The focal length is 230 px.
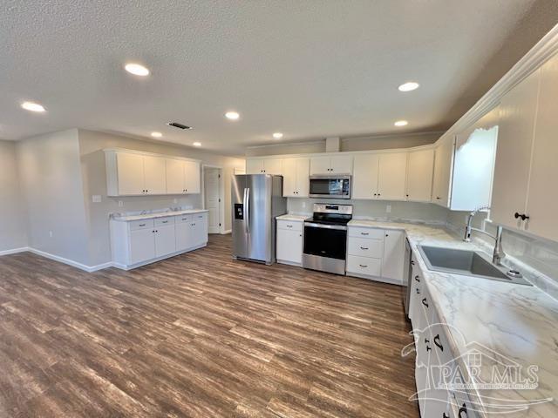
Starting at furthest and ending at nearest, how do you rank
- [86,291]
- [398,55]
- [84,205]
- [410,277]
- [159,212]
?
[159,212]
[84,205]
[86,291]
[410,277]
[398,55]

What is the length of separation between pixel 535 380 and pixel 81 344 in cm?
327

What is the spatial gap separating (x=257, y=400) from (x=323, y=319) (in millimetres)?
1246

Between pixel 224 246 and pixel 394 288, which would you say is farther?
pixel 224 246

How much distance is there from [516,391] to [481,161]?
219 cm

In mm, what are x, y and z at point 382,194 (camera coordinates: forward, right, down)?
(3992, 1823, -254)

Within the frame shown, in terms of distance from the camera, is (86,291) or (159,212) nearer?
(86,291)

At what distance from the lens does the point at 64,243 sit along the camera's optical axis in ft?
14.7

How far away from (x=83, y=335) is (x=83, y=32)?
2.74 meters

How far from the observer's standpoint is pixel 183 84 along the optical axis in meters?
2.10

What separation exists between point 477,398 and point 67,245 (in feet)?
19.8

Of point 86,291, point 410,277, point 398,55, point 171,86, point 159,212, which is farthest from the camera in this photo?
point 159,212

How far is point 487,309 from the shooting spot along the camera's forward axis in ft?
3.92

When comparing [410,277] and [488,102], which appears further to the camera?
[410,277]

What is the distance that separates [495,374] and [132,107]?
3690 mm

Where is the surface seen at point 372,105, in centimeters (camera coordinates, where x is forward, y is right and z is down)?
(263, 109, -120)

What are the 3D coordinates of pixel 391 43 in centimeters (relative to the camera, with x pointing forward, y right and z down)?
(148, 74, -109)

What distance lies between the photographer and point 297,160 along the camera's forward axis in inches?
181

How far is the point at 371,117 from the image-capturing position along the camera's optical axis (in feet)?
10.0

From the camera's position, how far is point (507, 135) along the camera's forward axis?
1.30m

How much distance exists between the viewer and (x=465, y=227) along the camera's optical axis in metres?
2.85

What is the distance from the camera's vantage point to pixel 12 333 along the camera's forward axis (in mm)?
2391

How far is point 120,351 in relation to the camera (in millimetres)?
2150
